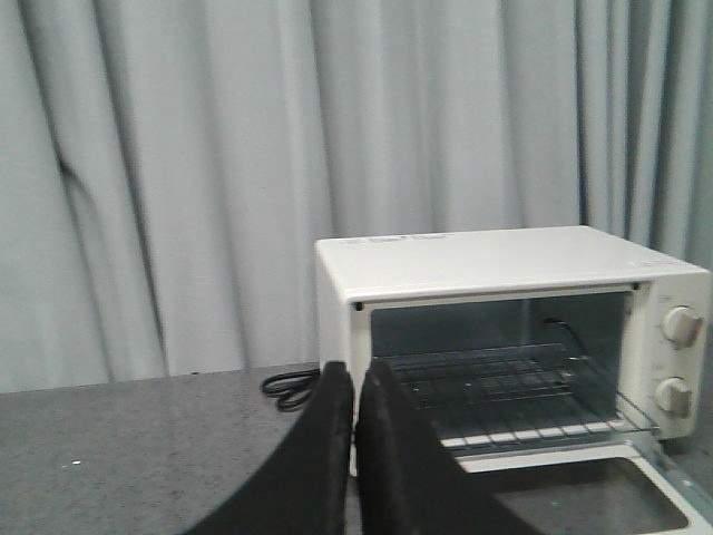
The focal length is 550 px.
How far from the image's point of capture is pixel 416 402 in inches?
24.82

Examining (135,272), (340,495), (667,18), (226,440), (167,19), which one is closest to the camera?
(340,495)

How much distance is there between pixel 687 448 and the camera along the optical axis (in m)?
0.593

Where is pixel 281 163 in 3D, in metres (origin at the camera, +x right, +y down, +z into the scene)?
(-0.101, -0.109, 0.727)

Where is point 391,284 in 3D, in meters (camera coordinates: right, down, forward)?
(0.031, 0.035, 0.490)

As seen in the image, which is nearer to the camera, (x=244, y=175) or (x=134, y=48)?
(x=134, y=48)

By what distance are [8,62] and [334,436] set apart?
2.347 ft

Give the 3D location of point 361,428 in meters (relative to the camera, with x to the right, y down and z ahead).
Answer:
(0.001, 0.031, 0.094)

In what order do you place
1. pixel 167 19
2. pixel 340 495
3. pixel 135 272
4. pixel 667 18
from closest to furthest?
pixel 340 495, pixel 167 19, pixel 135 272, pixel 667 18

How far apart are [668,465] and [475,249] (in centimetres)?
27.4

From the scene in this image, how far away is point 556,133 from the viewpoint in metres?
0.812

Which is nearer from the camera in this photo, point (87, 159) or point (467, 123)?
point (87, 159)

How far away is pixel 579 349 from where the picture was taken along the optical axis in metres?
0.638

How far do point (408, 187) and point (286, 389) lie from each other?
320 millimetres

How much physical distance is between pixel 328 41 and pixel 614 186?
1.567 ft

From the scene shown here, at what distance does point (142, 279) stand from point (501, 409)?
47.9 cm

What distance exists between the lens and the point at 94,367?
741 millimetres

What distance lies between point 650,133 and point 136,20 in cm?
73.3

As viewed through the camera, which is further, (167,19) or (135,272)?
(135,272)

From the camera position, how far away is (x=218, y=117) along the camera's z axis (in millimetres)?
704

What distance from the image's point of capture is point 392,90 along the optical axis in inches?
28.78

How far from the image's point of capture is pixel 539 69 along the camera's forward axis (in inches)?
31.12

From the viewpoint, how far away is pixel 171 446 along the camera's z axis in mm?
607
